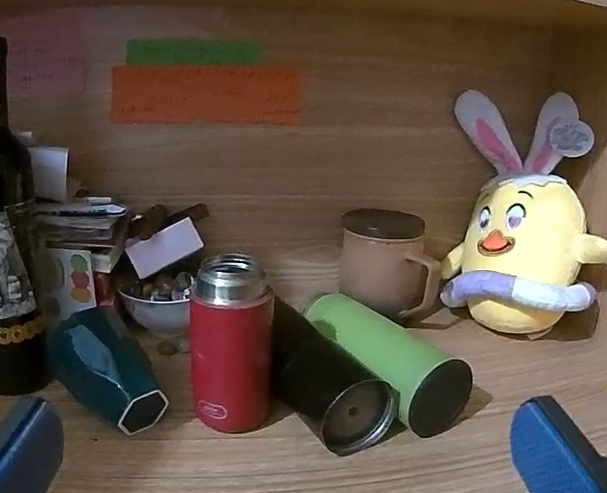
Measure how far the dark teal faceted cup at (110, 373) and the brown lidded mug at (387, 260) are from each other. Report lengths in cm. 30.2 cm
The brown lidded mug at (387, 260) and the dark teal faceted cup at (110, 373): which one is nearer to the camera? The dark teal faceted cup
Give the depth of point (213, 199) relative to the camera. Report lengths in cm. 59.4 cm
